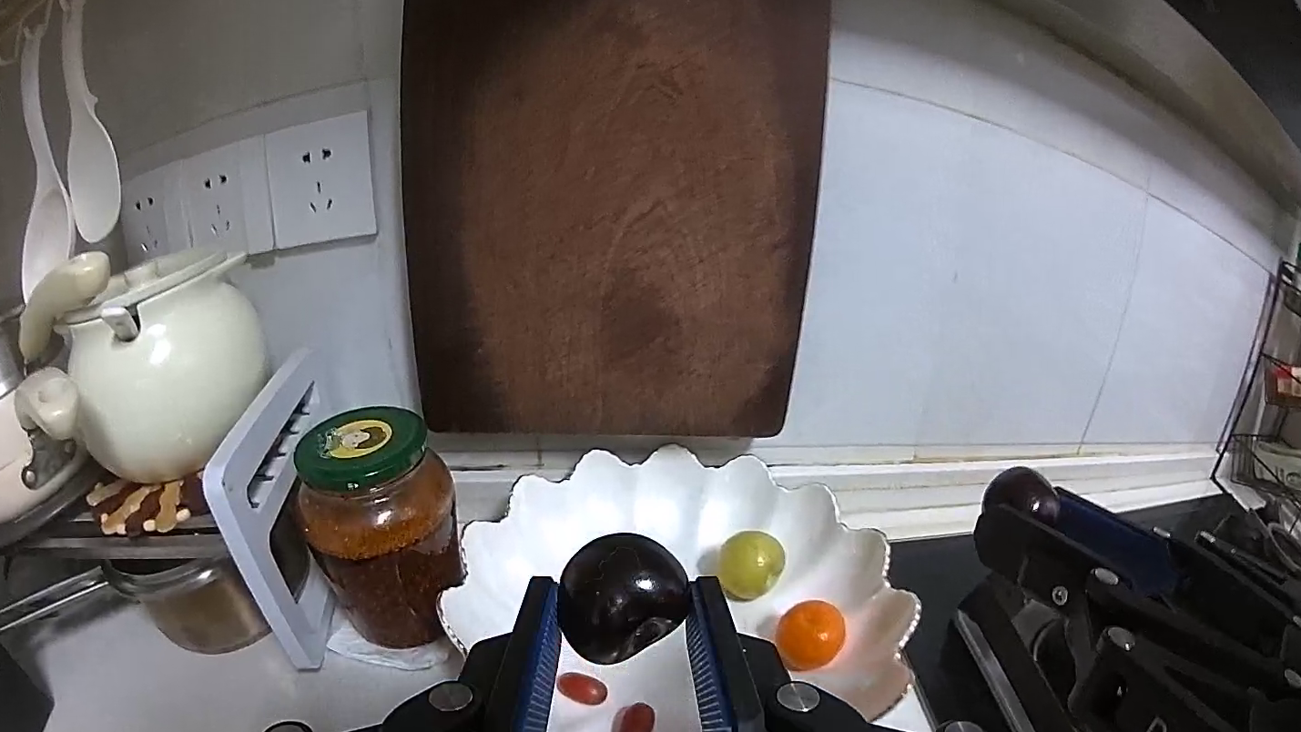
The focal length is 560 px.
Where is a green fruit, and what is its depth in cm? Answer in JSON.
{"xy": [753, 560], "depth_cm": 36.6}
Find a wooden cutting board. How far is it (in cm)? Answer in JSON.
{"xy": [616, 91], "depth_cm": 28.6}
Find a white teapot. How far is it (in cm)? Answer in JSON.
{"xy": [166, 362], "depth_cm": 24.1}
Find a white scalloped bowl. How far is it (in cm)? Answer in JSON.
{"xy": [666, 498], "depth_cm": 43.8}
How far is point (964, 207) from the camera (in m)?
0.35
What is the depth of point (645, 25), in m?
0.26
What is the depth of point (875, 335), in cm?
40.9
